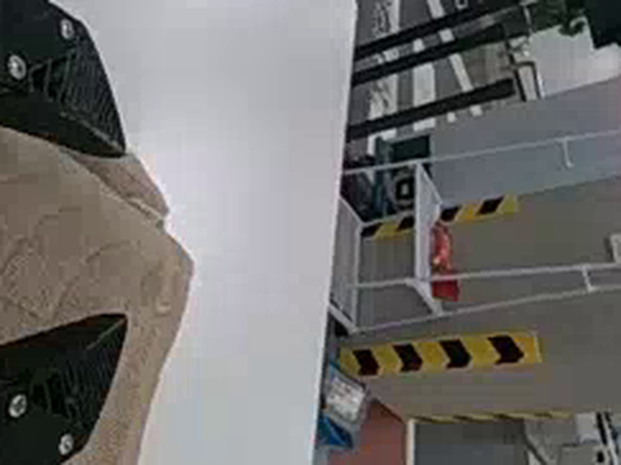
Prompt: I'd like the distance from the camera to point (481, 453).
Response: The distance from the camera to point (481, 453) is 433.3 centimeters.

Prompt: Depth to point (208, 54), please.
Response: In this image, the depth of point (208, 54) is roughly 45.2 centimeters.

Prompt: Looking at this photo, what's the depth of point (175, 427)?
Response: Point (175, 427) sits 34.4 centimeters from the camera.

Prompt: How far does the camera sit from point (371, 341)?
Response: In this image, the depth of point (371, 341) is roughly 229.5 centimeters.

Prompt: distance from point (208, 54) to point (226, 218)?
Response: The actual distance between point (208, 54) and point (226, 218) is close to 13.6 centimeters.

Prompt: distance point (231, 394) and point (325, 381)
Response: The Euclidean distance from point (231, 394) to point (325, 381) measures 173.6 centimeters.

